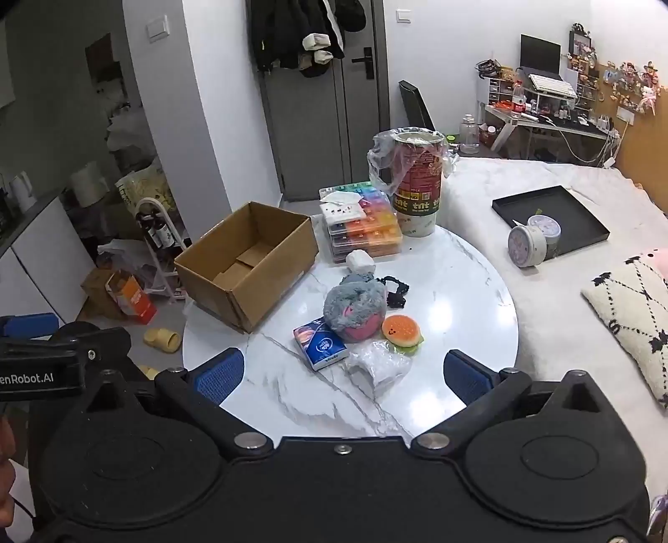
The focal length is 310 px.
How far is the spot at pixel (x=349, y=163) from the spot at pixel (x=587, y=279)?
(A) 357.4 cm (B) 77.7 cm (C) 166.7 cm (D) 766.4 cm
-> (C) 166.7 cm
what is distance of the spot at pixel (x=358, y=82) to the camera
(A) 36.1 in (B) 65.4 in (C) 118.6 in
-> (B) 65.4 in
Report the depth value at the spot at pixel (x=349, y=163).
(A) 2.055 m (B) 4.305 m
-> (A) 2.055 m
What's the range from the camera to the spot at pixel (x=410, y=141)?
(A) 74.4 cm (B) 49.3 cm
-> (B) 49.3 cm
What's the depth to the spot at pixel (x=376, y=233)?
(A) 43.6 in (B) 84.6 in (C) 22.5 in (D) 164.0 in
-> (C) 22.5 in
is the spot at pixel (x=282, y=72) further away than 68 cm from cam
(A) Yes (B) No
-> (A) Yes
